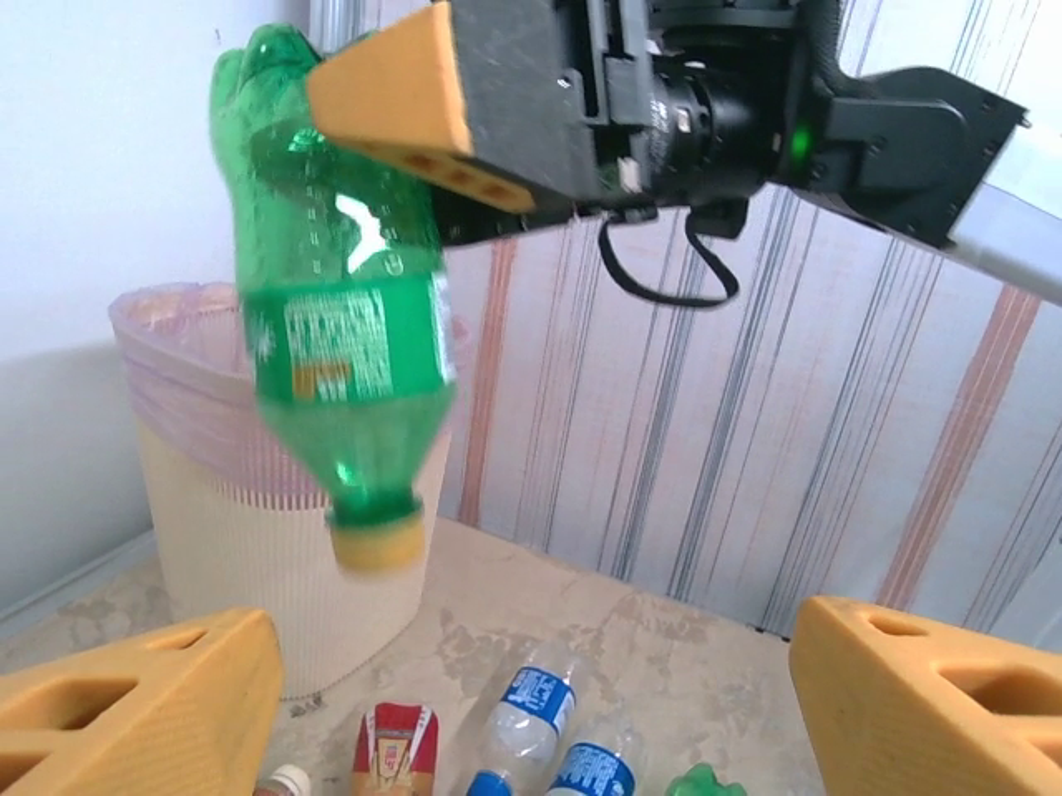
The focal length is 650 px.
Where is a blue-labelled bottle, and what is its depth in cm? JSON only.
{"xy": [531, 707], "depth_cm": 51.1}
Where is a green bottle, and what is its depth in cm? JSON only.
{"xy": [341, 315], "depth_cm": 17.4}
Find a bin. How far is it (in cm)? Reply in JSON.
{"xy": [216, 498], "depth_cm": 46.5}
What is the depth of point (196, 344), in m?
0.581
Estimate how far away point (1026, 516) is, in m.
0.646
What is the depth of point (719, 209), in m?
0.272
